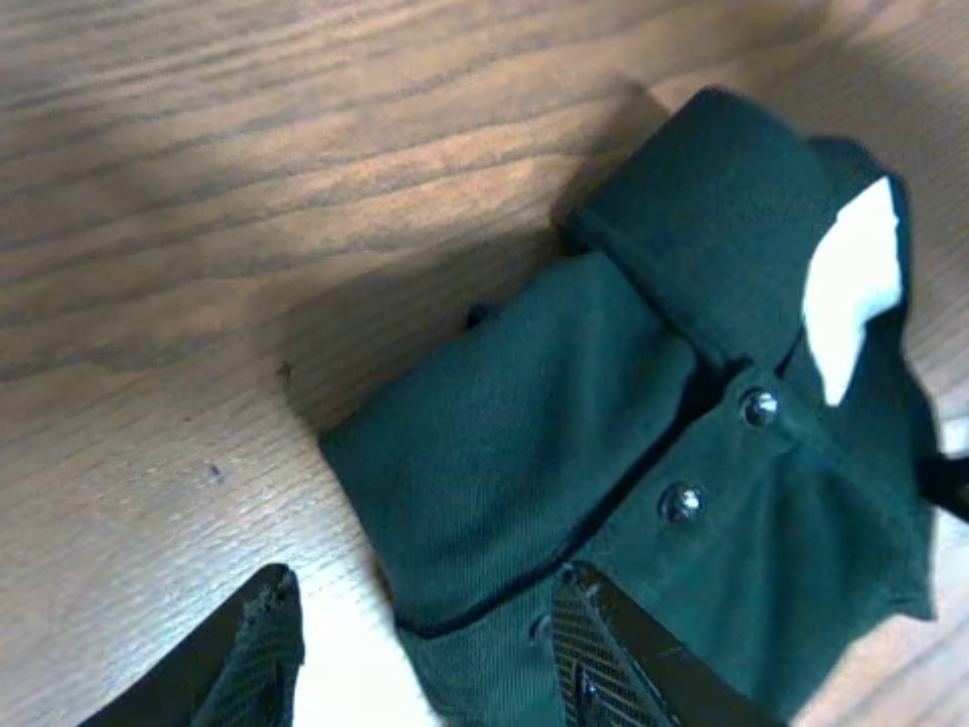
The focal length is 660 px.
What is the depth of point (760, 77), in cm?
29.2
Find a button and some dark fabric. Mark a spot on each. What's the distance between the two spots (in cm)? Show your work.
Button: at (681, 497), depth ≈ 17.6 cm
Dark fabric: at (511, 455), depth ≈ 18.0 cm
Offset across the image ≈ 4.7 cm
Depth offset = 18.0 - 17.6 = 0.4 cm
Total distance = sqrt(offset across the image^2 + depth offset^2) = sqrt(4.7^2 + 0.4^2) = 4.7 cm
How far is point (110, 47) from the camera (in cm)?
20.7
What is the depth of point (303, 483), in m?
0.206
